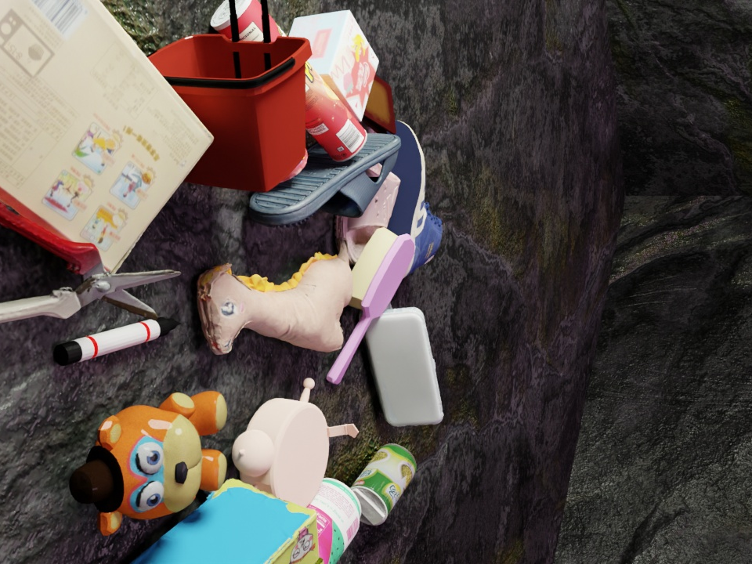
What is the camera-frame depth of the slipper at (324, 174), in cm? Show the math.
Opposite edges: (250, 197), (394, 166)
Physical size across the line of sight ≈ 18.0 cm
Apparent size = √((394 - 250)² + (197 - 166)²) = 147 px
Focal length ≈ 720 px
Distance from the camera = focal length × physical size / apparent size = 720 × 18.0 / 147 = 88.2 cm
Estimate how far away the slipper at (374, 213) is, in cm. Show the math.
Opposite edges: (400, 178), (339, 249)
Physical size across the line of sight ≈ 13.0 cm
Apparent size = √((400 - 339)² + (249 - 178)²) = 94 px
Distance from the camera = focal length × physical size / apparent size = 720 × 13.0 / 94 = 99.6 cm
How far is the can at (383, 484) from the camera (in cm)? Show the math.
Opposite edges: (408, 450), (361, 521)
Physical size across the line of sight ≈ 12.8 cm
Apparent size = √((408 - 361)² + (521 - 450)²) = 85 px
Distance from the camera = focal length × physical size / apparent size = 720 × 12.8 / 85 = 108.4 cm
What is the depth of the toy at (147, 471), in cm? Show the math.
Opposite edges: (70, 477), (224, 426)
Physical size across the line of sight ≈ 14.6 cm
Apparent size = √((224 - 70)² + (477 - 426)²) = 162 px
Distance from the camera = focal length × physical size / apparent size = 720 × 14.6 / 162 = 64.9 cm
